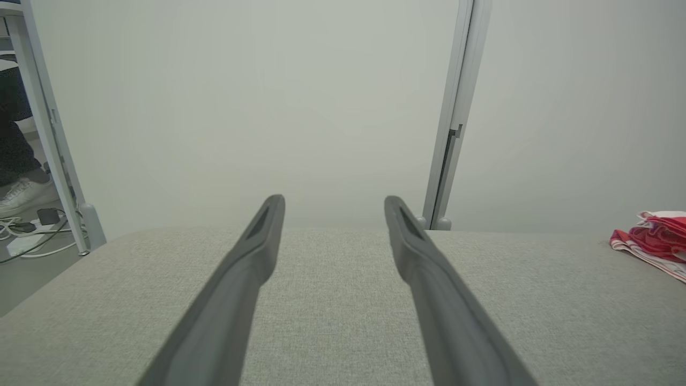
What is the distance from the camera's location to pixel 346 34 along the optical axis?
58.1 centimetres

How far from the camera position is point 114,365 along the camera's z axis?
21.6 cm

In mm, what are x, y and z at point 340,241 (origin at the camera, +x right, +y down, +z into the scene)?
(-3, 88, 415)

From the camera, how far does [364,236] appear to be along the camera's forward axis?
0.43m

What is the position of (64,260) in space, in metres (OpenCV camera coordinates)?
(-1.045, 0.283, 0.940)

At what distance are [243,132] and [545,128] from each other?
2.519 ft

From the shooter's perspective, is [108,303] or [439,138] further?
[439,138]

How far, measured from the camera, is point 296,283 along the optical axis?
0.32 metres

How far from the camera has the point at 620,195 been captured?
727mm

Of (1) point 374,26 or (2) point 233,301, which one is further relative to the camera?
(1) point 374,26

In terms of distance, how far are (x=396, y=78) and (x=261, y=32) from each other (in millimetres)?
323

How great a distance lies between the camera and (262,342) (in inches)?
9.47

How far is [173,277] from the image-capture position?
12.67 inches

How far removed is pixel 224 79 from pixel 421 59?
0.46 meters

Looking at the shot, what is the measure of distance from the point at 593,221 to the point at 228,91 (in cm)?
108.2

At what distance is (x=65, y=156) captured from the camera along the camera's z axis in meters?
0.70

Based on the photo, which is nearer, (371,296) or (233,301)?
(233,301)

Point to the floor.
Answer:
(21, 281)

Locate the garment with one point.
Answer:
(656,239)
